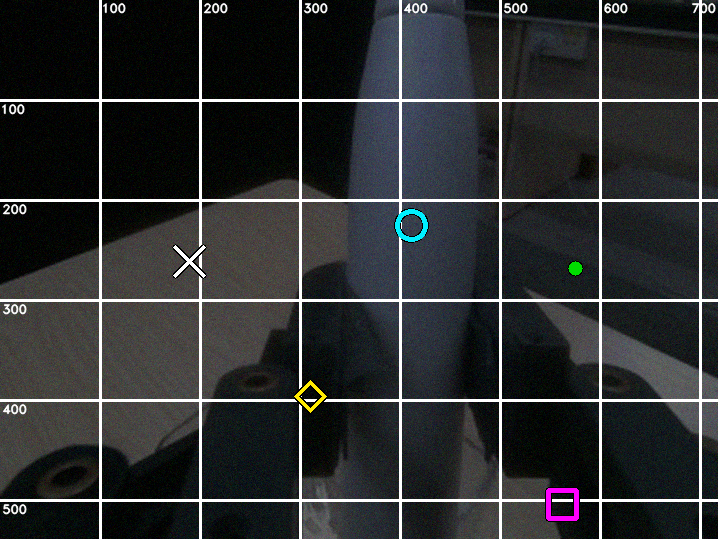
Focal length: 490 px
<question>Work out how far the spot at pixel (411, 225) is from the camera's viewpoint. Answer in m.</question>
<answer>Relative to the camera, the spot at pixel (411, 225) sits at a depth of 0.082 meters.</answer>
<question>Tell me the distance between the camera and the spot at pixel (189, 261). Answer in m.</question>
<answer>The spot at pixel (189, 261) has a depth from the camera of 0.504 meters.</answer>
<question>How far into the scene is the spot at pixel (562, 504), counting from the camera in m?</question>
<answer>From the lens, the spot at pixel (562, 504) is about 0.067 meters away.</answer>
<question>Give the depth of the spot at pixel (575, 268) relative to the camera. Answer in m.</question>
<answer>Along the camera's viewing axis, the spot at pixel (575, 268) is 1.697 meters out.</answer>
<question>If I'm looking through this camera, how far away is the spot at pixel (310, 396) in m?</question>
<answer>By my estimate, the spot at pixel (310, 396) is 0.071 meters from the camera.</answer>
